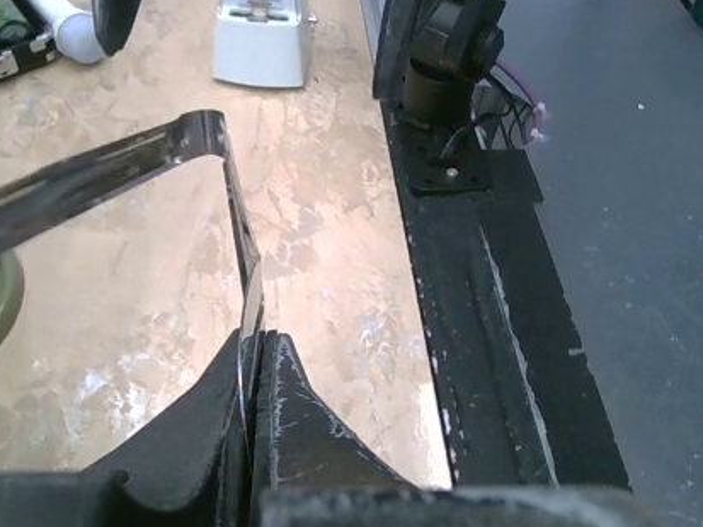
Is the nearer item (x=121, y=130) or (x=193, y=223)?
(x=193, y=223)

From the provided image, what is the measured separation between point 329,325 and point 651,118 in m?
0.395

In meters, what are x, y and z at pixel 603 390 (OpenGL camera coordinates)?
(0.174, -0.088, -0.477)

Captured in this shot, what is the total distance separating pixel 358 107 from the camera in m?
0.648

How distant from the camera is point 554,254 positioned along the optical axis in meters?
0.548

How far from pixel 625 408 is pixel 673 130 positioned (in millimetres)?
314

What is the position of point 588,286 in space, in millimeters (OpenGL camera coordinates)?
(182, -17, -530)

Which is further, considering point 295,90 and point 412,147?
point 295,90

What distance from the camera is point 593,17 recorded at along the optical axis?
759 mm

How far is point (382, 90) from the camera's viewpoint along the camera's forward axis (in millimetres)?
202

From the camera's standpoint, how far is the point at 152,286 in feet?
1.654

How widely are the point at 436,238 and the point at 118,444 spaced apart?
47.9 centimetres

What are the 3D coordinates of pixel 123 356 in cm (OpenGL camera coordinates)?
(-16.4, -6.6, -46.6)

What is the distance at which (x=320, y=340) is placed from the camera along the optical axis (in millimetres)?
490

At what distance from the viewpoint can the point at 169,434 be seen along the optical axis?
0.297ft

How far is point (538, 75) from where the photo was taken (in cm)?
68.8

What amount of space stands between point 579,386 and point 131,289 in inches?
13.15

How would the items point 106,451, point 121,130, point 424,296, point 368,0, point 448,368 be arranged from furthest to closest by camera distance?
point 368,0 → point 121,130 → point 424,296 → point 448,368 → point 106,451

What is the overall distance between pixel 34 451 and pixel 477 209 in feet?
1.265

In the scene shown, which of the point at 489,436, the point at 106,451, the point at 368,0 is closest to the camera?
the point at 106,451

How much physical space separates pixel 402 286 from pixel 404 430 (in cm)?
11.9

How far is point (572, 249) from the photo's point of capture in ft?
1.812

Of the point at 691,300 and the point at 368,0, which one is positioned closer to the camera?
the point at 691,300
